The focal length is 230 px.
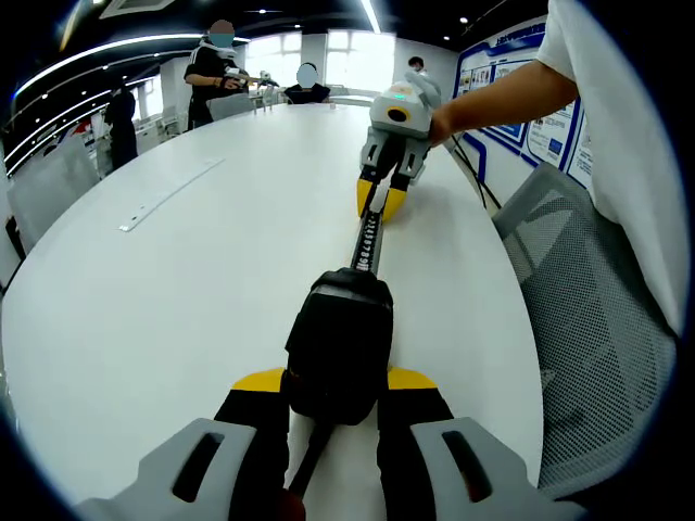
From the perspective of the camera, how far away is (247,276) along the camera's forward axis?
0.708ft

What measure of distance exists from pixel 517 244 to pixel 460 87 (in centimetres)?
509.8

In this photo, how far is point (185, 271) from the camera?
211 mm

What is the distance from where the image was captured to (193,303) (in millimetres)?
185

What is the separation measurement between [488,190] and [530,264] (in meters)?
2.76

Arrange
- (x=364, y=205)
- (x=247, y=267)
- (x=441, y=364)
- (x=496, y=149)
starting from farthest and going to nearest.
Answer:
(x=496, y=149), (x=364, y=205), (x=247, y=267), (x=441, y=364)

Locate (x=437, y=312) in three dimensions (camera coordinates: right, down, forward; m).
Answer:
(0.090, 0.046, 0.203)

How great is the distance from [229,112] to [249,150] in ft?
3.19

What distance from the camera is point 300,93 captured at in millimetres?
1623

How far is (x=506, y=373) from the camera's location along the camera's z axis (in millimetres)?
156

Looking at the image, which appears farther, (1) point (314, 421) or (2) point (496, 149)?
(2) point (496, 149)

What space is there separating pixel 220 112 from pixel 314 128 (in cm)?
82.5

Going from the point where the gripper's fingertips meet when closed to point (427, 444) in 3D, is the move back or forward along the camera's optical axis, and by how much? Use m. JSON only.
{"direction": "back", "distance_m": 0.065}

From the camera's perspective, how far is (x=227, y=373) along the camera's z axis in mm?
144

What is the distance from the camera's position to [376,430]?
125mm

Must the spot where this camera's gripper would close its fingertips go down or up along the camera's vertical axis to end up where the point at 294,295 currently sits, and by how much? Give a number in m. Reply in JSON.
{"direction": "up", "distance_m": 0.029}

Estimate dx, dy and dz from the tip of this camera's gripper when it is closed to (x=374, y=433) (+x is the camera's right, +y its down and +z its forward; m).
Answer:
(0.017, 0.057, 0.008)

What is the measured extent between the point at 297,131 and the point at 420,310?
0.72m

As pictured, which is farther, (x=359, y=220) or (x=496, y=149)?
(x=496, y=149)

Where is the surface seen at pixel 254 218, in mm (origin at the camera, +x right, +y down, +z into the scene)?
(-120, -62, 289)

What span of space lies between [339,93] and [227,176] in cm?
512.7

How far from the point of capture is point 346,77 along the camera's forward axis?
13.074 feet

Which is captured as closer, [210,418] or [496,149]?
[210,418]

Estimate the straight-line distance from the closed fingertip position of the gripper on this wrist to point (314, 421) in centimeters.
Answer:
5.4

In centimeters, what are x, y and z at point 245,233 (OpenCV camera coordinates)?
(-12.1, -3.8, 26.4)

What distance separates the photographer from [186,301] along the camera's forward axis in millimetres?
185

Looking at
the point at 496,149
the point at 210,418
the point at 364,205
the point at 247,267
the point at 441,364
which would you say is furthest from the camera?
the point at 496,149
